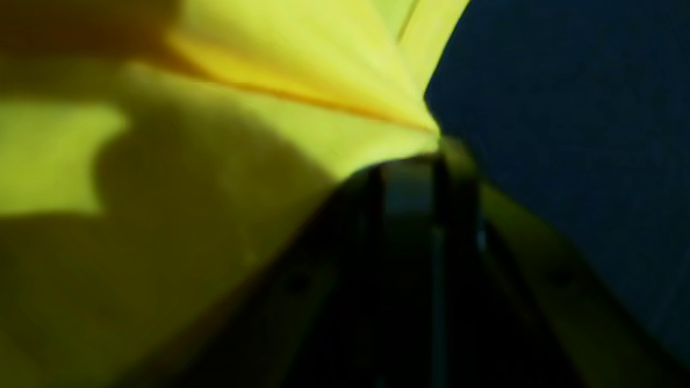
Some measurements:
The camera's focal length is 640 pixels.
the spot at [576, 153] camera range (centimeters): 26.7
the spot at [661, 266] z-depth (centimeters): 33.8
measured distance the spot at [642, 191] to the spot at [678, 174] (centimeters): 3.7
